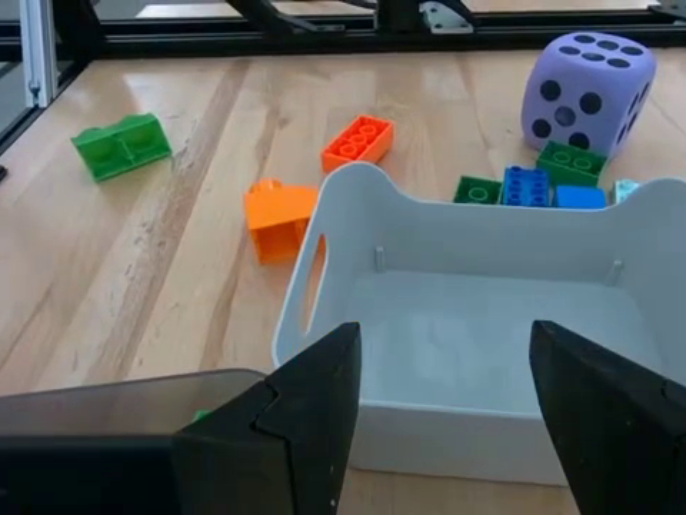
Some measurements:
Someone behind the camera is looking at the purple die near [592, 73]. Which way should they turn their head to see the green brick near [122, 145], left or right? Left
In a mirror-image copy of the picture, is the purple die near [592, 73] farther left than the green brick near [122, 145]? Yes
